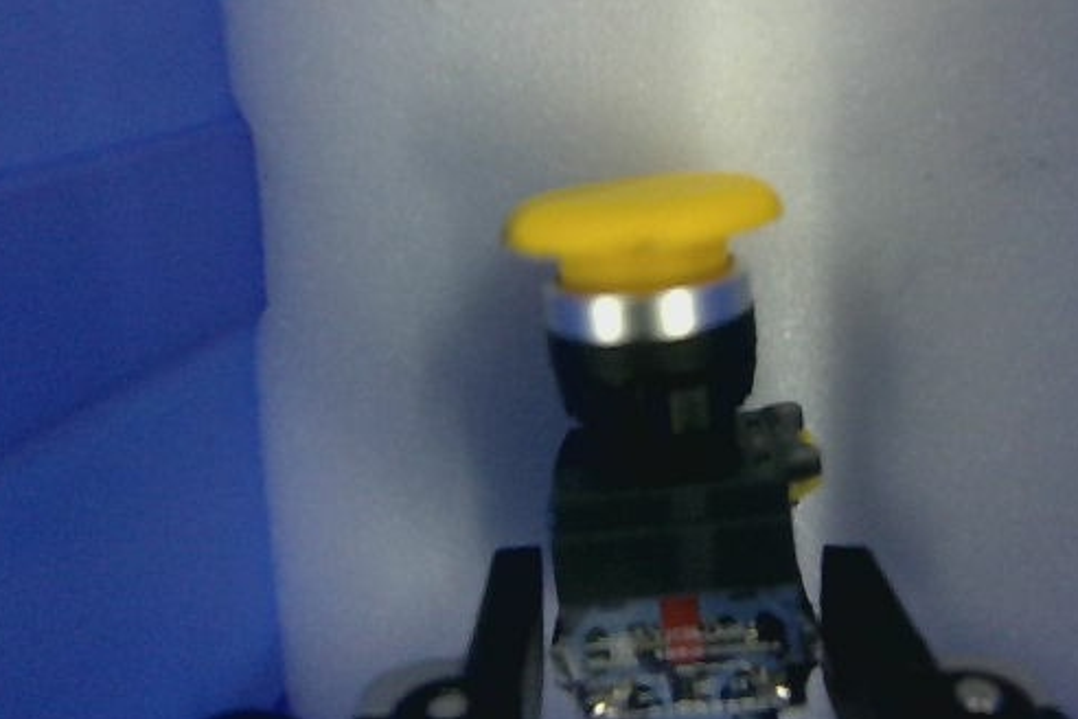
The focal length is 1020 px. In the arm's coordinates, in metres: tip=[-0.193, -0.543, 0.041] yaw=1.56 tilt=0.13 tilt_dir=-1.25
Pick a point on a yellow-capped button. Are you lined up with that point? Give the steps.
Yellow-capped button: at (651, 231)
Going straight down, the gripper lands at: (680, 611)
Error right in the picture ≈ -0.002 m
Error up in the picture ≈ 0.063 m
Picture right, in the arm's axes = (cos(yaw), sin(yaw)) = (cos(1.56), sin(1.56)) = (0.011, 1.000)
Picture up, in the arm's axes = (-sin(yaw), cos(yaw)) = (-1.000, 0.011)
Move = error right × picture right + error up × picture up = -0.002 × (0.011, 1.000) + 0.063 × (-1.000, 0.011) = (-0.063, -0.001) m
New position = tip + move = (-0.193, -0.543) + (-0.063, -0.001) = (-0.256, -0.544) m
Distance to move = √((-0.063)² + (-0.001)²) = 0.063 m
Lined up (within 0.02 m)? 0.063 ≥ 0.02, so no
